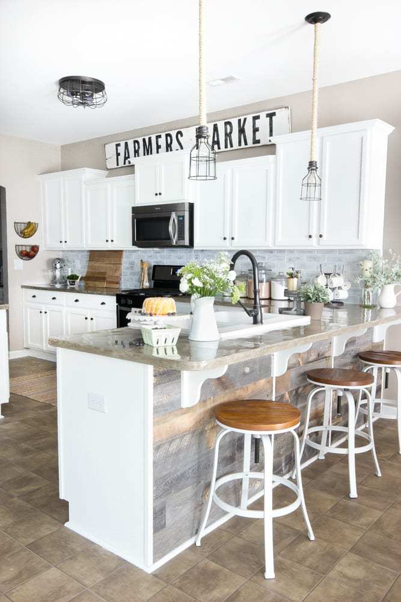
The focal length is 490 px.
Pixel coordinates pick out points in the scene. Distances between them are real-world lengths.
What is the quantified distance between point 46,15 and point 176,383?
2459mm

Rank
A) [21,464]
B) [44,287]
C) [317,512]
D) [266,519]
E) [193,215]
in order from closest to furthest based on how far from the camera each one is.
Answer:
1. [266,519]
2. [317,512]
3. [21,464]
4. [193,215]
5. [44,287]

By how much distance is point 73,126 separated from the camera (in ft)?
18.8

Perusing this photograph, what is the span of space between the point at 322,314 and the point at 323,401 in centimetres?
60

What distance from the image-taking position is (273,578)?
2.05 metres

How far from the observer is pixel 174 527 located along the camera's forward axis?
2.21m

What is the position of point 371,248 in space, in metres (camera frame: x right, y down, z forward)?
(1.38, -0.42, 3.96)

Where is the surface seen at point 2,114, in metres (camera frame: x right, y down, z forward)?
(-2.13, -2.00, 5.25)

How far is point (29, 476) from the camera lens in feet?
9.82

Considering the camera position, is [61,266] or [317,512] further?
[61,266]

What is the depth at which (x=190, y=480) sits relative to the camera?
228cm

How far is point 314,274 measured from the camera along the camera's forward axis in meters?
4.47

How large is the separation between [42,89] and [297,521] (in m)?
4.04

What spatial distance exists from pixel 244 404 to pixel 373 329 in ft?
6.66

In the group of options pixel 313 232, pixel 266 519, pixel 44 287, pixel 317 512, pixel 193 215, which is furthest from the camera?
pixel 44 287

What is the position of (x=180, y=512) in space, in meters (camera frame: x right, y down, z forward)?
(-0.09, 0.96, 2.22)

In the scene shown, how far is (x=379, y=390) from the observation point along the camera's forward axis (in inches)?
167

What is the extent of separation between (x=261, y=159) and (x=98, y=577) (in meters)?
3.49

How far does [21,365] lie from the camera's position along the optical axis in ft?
19.5

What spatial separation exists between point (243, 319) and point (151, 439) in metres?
1.28

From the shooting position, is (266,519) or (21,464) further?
(21,464)

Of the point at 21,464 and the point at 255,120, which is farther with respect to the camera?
the point at 255,120

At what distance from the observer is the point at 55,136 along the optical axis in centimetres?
624
